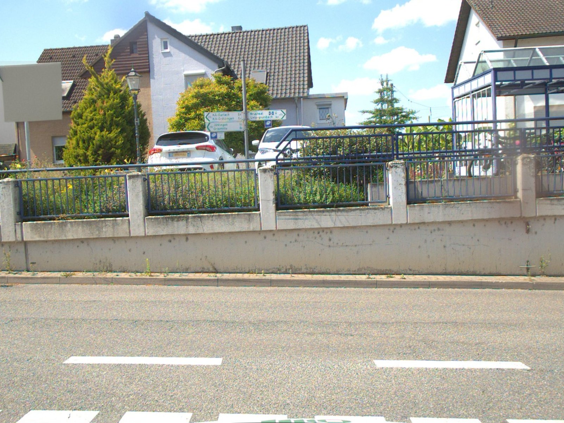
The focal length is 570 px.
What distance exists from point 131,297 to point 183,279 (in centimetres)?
153

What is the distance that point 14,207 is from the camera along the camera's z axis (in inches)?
436

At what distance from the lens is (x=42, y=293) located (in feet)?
31.6

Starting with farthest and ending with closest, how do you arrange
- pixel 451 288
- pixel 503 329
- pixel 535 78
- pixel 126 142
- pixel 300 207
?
pixel 126 142
pixel 535 78
pixel 300 207
pixel 451 288
pixel 503 329

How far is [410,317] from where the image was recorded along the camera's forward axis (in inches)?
313

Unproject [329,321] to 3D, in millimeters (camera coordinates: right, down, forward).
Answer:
(618, 1384, 7521)

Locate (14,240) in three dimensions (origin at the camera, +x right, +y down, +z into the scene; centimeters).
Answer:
(-523, 54, 1108)

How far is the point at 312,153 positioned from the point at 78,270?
516 cm

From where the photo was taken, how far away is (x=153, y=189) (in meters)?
11.7

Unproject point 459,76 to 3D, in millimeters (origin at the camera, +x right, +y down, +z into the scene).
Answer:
(5061, -3670, 16301)

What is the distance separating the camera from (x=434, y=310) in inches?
334

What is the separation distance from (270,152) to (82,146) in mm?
15550

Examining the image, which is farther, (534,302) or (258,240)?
(258,240)

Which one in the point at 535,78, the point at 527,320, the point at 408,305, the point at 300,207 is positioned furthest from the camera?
the point at 535,78

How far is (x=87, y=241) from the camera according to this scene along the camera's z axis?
11.2m

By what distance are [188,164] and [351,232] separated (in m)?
3.50

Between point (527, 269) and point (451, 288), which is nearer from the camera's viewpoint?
point (451, 288)

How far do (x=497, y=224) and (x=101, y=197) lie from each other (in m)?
7.92

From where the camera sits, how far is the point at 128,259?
11.2 metres

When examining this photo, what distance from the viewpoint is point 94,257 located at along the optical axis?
1118 cm

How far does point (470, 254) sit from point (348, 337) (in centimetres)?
558

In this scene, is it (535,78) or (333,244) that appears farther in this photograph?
(535,78)

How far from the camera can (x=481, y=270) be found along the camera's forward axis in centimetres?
1136
